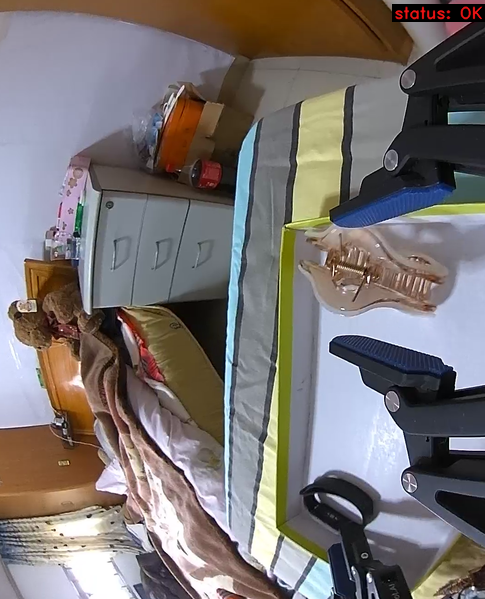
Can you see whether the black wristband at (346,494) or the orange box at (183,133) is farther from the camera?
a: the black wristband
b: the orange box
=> b: the orange box
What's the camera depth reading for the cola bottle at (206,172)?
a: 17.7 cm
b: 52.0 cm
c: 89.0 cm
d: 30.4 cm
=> c: 89.0 cm
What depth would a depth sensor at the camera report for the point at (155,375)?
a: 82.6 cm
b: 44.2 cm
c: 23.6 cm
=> a: 82.6 cm
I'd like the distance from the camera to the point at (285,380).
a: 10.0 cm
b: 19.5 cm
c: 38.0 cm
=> b: 19.5 cm
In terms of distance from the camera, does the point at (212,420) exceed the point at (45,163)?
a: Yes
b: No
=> b: No
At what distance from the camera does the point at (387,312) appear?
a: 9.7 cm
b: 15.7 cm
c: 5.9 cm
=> b: 15.7 cm
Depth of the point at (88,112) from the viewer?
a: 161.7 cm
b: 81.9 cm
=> b: 81.9 cm
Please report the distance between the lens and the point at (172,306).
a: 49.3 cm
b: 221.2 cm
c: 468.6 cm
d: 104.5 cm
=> d: 104.5 cm
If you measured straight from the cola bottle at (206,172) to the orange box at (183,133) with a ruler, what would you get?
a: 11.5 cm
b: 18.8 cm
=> b: 18.8 cm
